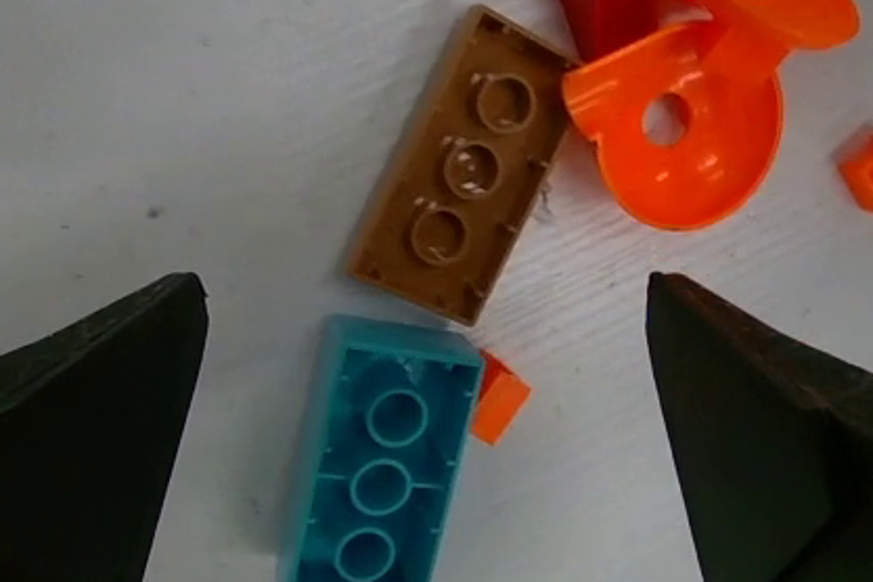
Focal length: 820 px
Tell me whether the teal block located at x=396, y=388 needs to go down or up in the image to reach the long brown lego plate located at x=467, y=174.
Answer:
up
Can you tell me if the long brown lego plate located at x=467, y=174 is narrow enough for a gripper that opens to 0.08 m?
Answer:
Yes.
